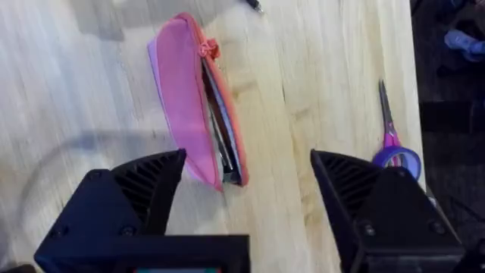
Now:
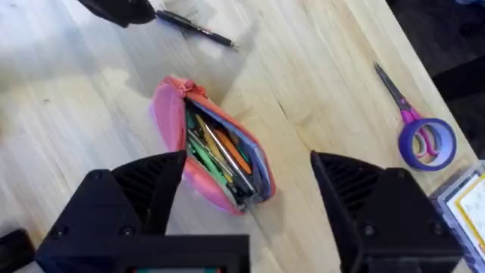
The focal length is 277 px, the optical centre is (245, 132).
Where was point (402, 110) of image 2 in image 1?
[386, 132]
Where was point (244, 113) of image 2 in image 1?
[245, 85]
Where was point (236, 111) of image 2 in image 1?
[238, 80]
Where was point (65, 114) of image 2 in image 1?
[44, 14]
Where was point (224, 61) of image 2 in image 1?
[243, 23]
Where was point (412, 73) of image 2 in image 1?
[406, 101]
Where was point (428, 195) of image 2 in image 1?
hidden
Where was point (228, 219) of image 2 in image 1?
[196, 188]
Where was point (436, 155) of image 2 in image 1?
hidden
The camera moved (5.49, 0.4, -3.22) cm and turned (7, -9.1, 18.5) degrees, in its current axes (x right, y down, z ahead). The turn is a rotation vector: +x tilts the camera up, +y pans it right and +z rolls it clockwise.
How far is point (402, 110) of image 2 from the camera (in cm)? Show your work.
In image 1: (386, 132)
Lens distortion: small
Corrected for the turn = (386, 132) rotated by (-7, 9.1, -18.5) degrees = (443, 110)
Parallax in x = 443 - 402 = 41 px
Pixels from centre = 443 - 245 = 198 px
Depth = (focal length × move right - pixels from centre × move ahead) / parallax = (277 × 5.49 - 198 × (-3.22)) / 41 = (1520.73 - (-637.56)) / 41 = 2158.29 / 41 = 52.6 cm
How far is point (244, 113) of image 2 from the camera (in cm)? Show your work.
In image 1: (245, 85)
Lens distortion: small
Corrected for the turn = (245, 85) rotated by (-7, 9.1, -18.5) degrees = (279, 114)
Parallax in x = 279 - 244 = 35 px
Pixels from centre = 279 - 245 = 34 px
Depth = (focal length × move right - pixels from centre × move ahead) / parallax = (277 × 5.49 - 34 × (-3.22)) / 35 = (1520.73 - (-109.48)) / 35 = 1630.21 / 35 = 46.6 cm
